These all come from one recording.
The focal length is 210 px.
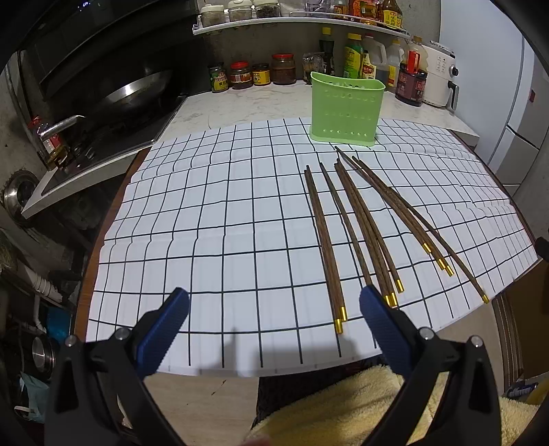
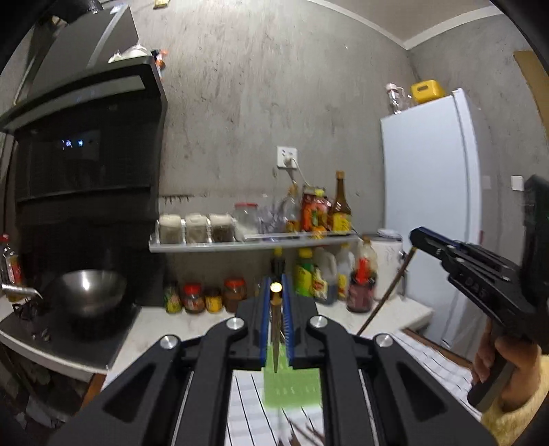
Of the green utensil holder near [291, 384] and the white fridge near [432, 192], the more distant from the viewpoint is the white fridge.
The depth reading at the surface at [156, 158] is 652 millimetres.
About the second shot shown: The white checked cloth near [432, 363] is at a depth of 375 millimetres.
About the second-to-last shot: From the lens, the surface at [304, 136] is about 416 millimetres away.
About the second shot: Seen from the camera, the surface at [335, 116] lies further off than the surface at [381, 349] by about 832 millimetres.
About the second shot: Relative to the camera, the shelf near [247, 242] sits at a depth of 715 millimetres.
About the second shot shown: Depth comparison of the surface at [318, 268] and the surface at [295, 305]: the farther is the surface at [318, 268].
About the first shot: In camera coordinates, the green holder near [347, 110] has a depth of 335 millimetres.
